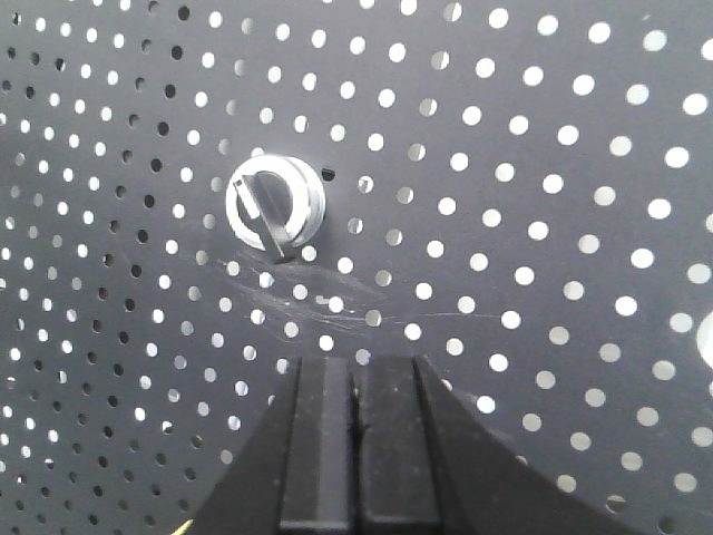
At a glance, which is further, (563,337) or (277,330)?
(277,330)

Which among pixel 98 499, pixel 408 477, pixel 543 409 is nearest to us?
pixel 408 477

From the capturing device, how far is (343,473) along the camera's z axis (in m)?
0.078

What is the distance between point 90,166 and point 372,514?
0.771ft

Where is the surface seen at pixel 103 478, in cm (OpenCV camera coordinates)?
(-12.4, 11.3, 27.3)

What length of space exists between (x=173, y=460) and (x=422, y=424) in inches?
8.03

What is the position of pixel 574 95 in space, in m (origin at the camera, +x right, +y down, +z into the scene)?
(0.071, -0.051, 0.181)

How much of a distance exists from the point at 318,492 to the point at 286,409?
22mm

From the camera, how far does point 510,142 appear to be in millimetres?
189

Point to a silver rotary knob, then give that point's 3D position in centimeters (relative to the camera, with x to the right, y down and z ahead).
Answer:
[275, 204], at (-3.0, -1.7, 20.6)

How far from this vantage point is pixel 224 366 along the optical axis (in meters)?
0.243

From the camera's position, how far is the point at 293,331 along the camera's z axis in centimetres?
23.0

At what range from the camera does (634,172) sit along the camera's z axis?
0.581ft

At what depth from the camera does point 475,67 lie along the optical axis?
19.1cm

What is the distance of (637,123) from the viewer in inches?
6.92

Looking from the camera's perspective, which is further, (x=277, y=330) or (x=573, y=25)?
(x=277, y=330)

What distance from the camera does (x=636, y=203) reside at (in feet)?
0.583

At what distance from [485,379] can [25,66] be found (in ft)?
0.832
